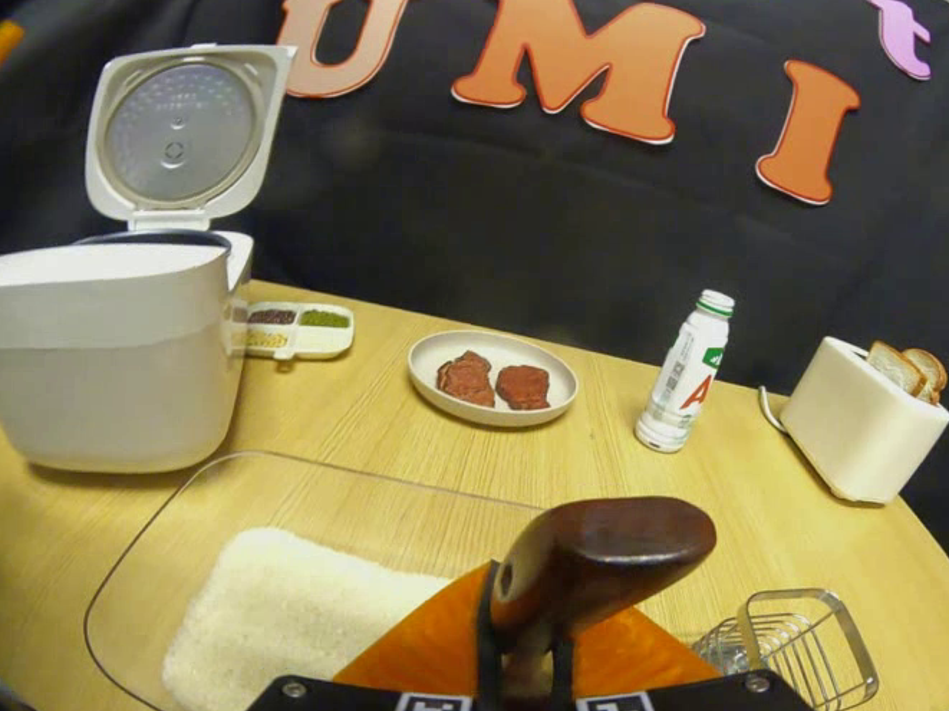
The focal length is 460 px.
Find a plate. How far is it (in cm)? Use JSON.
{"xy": [513, 354], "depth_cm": 62.7}
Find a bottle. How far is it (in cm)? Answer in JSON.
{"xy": [692, 364], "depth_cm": 45.5}
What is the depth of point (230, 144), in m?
0.366
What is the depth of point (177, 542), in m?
0.225
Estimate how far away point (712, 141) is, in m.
0.613
